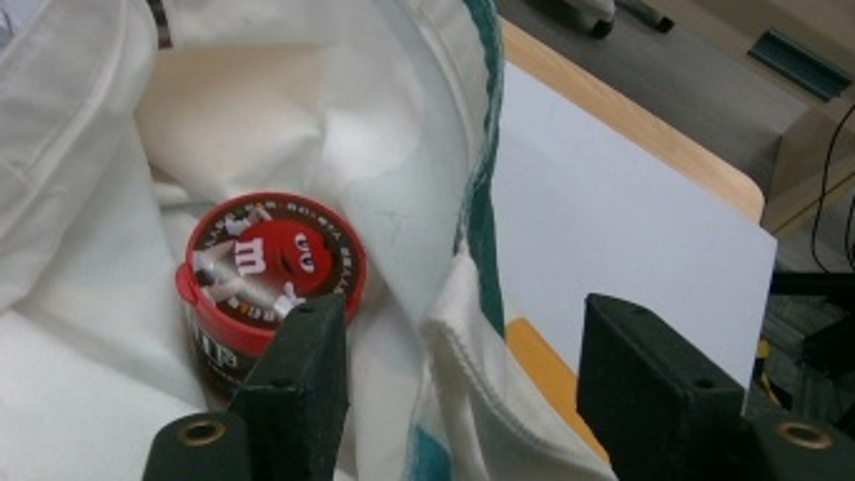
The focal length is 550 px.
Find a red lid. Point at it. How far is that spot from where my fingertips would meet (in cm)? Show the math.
Where the fingertips would meet: pixel (460, 331), depth ≈ 11.2 cm
Red lid: pixel (277, 256), depth ≈ 19.4 cm
Ahead = object depth − fingertip depth = 19.4 − 11.2 = 8.2 cm
Right of the fingertips ≈ -5.9 cm
Down from the fingertips ≈ -2.2 cm
Straight-line distance = √(ahead² + right² + down²) = √(8.2² + (-5.9)² + (-2.2)²) = 10.3 cm
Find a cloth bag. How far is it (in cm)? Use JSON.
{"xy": [324, 101], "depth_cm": 26.0}
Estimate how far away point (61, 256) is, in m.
0.218
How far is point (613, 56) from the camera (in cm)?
173.4
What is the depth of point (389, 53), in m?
0.238
